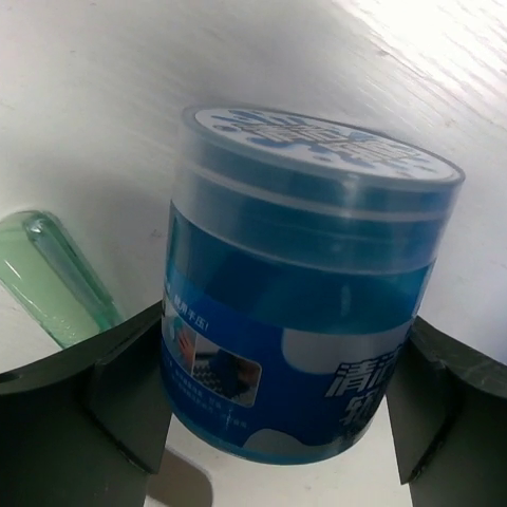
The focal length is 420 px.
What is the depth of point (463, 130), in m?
0.124
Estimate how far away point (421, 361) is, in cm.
9.3
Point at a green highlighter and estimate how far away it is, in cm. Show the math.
Location: (29, 252)
Endpoints: (19, 301), (83, 255)
Size in the image = √((83 − 19)² + (301 − 255)²) = 79 px
Physical size ≈ 2.6 cm
Distance from the camera = focal length × physical size / size in the image = 420 × 2.6 / 79 = 13.8 cm
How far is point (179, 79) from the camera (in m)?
0.118
